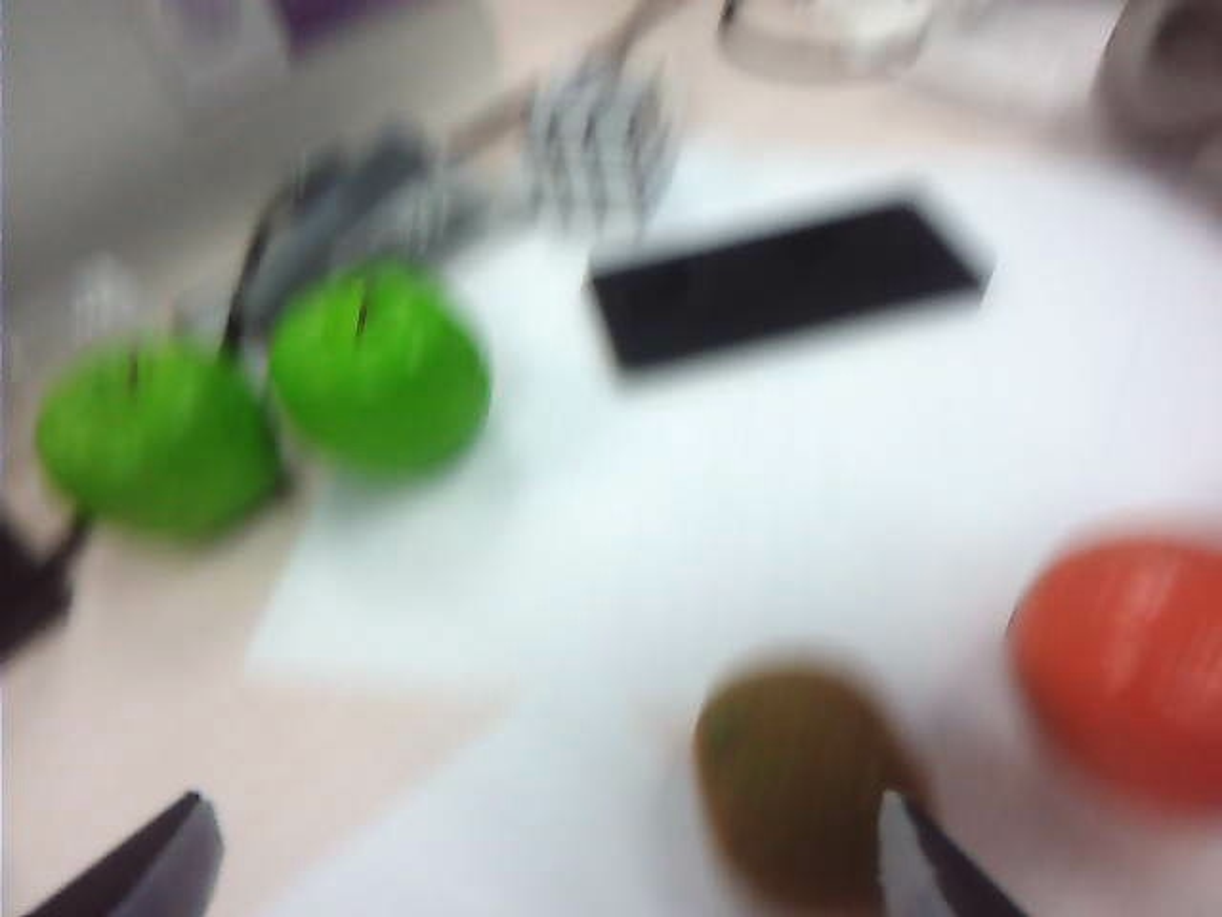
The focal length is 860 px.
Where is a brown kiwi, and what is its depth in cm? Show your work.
Location: (799, 755)
Edge pixels: (705, 805), (914, 772)
Apparent span = √((914 - 705)² + (805 - 772)²) = 212 px
Actual span ≈ 5.5 cm
Depth = focal length · actual span / apparent span = 860 · 5.5 / 212 = 22.3 cm
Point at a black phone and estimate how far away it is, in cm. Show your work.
Location: (875, 258)
Edge pixels: (604, 321), (949, 244)
Apparent span = √((949 - 604)² + (321 - 244)²) = 353 px
Actual span ≈ 15.7 cm
Depth = focal length · actual span / apparent span = 860 · 15.7 / 353 = 38.2 cm
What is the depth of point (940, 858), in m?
0.084
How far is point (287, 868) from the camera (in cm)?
25.8
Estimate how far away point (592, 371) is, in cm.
37.9
